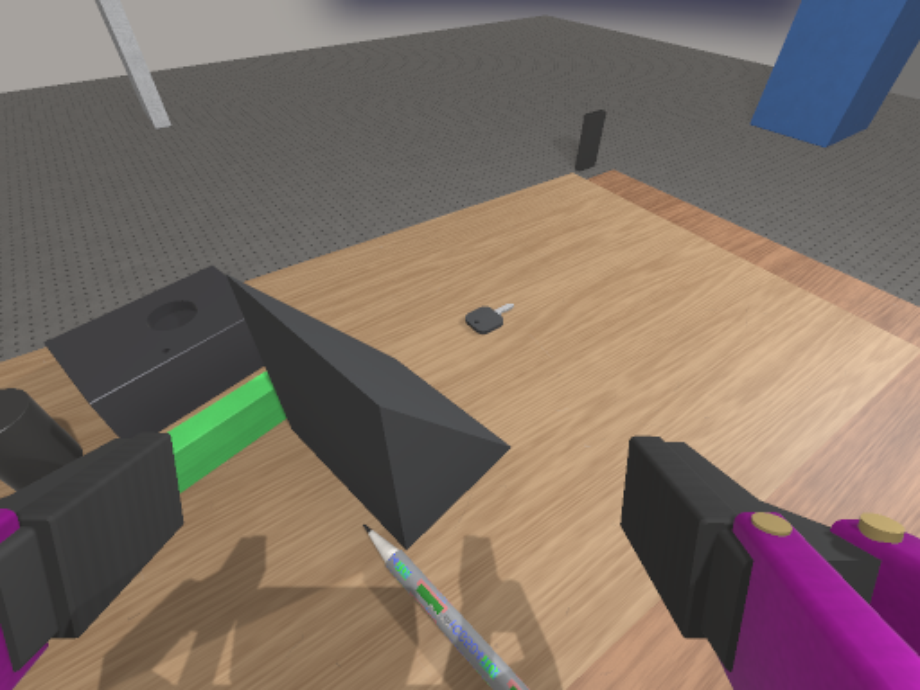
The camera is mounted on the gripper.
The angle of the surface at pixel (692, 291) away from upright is 90°.
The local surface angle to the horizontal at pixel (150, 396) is 90°.
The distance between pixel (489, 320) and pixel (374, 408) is 21.3 centimetres.
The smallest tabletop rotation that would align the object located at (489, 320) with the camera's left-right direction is 37°.
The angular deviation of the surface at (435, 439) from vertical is 0°.
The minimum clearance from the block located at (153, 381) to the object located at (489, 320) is 13.8 centimetres.
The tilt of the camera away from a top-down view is 46°.
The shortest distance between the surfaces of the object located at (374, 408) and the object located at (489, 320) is 6.2 centimetres.
